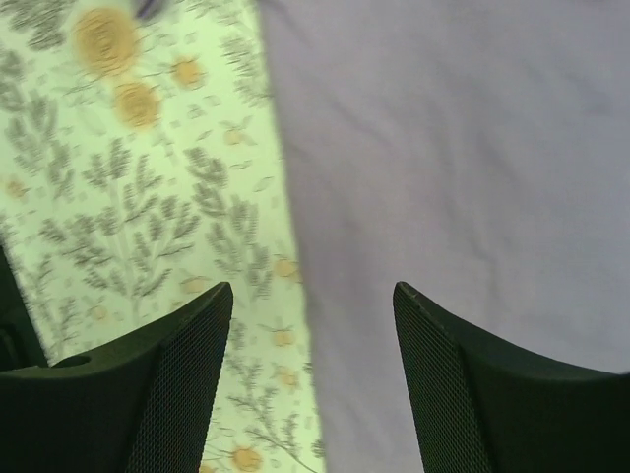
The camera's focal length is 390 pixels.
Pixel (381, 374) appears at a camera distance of 260 mm.
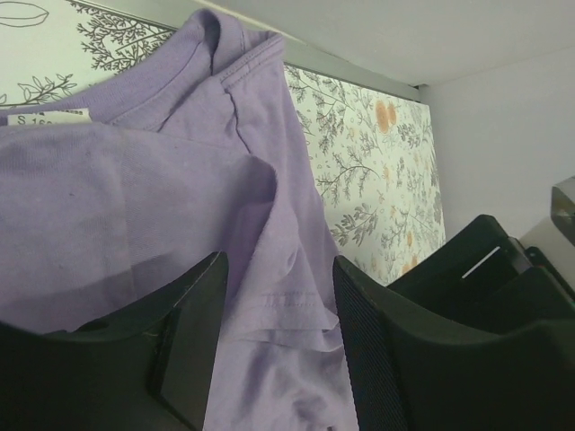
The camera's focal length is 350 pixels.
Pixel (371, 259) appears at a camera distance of 357 mm.
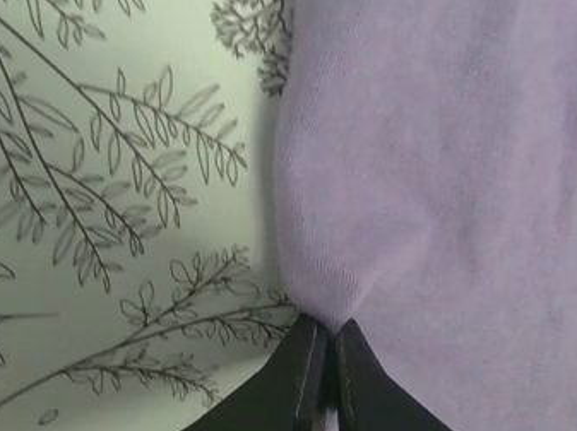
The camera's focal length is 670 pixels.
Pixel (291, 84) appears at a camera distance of 125 mm.
